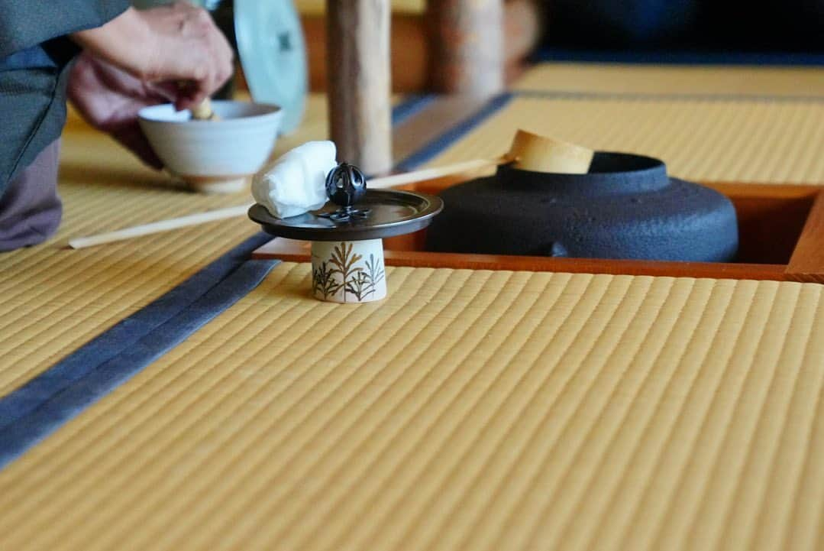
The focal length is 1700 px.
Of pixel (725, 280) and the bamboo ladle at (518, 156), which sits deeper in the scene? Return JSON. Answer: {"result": "bamboo ladle at (518, 156)"}
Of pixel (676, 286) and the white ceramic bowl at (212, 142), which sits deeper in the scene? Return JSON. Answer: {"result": "white ceramic bowl at (212, 142)"}
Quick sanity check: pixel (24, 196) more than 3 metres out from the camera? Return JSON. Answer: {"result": false}
